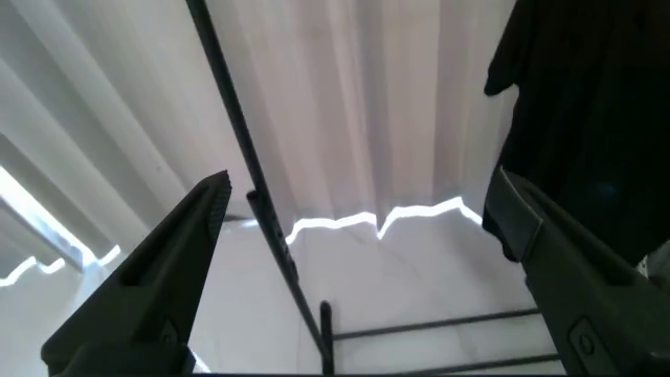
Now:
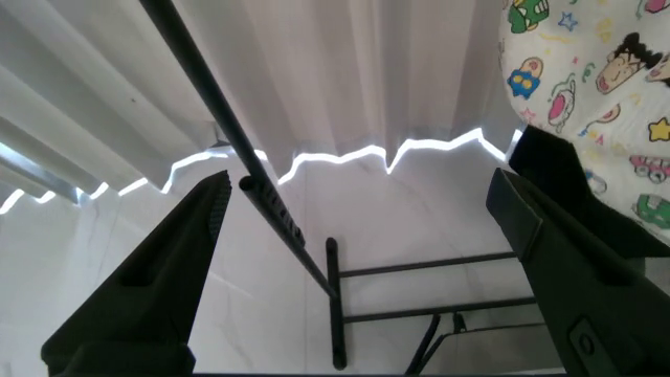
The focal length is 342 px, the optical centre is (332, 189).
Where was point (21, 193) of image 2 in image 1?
[32, 261]
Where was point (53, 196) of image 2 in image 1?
[62, 265]
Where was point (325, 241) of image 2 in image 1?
[319, 304]
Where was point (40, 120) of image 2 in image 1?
[72, 185]
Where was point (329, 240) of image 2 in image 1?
[323, 303]
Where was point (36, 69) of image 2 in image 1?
[83, 139]
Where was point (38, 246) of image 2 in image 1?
[33, 312]
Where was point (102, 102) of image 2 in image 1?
[128, 171]
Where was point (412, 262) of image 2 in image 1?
[405, 324]
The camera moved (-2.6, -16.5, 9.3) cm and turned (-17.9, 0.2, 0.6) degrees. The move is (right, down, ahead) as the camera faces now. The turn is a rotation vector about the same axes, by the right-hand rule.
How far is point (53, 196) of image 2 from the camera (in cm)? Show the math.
In image 1: (62, 265)
Lens distortion: small
Corrected for the turn = (62, 265) rotated by (17.9, -0.2, -0.6) degrees = (66, 160)
Disparity in y = 160 - 196 = -36 px
Pixels from centre = 160 - 189 = -29 px
Depth = (focal length * move down - pixels from centre * move ahead) / disparity = (342 * (-16.5) - (-29) * 9.3) / (-36) = (-5643 - (-269.7)) / (-36) = -5373.3 / (-36) = 149.3 cm
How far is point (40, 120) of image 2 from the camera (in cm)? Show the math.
In image 1: (72, 185)
Lens distortion: small
Corrected for the turn = (72, 185) rotated by (17.9, -0.2, -0.6) degrees = (55, 77)
Disparity in y = 77 - 120 = -43 px
Pixels from centre = 77 - 189 = -112 px
Depth = (focal length * move down - pixels from centre * move ahead) / disparity = (342 * (-16.5) - (-112) * 9.3) / (-43) = (-5643 - (-1041.6)) / (-43) = -4601.4 / (-43) = 107.0 cm
